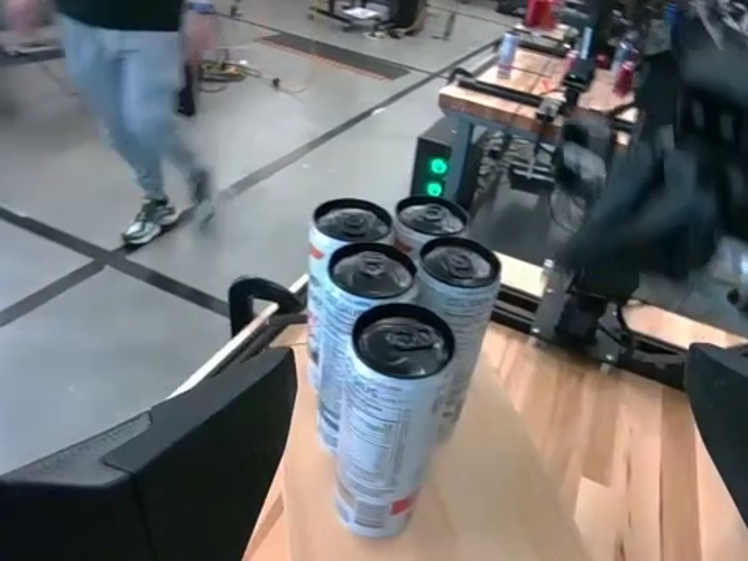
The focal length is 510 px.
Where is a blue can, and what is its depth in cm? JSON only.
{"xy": [510, 41], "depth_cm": 196.4}
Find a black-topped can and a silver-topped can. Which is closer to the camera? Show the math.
Black-topped can: at (402, 343), depth ≈ 25.4 cm
Silver-topped can: at (430, 217), depth ≈ 35.7 cm
Comparison: 25.4 < 35.7
Answer: black-topped can
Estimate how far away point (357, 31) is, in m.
5.265
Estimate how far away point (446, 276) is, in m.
0.305
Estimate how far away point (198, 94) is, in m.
3.505
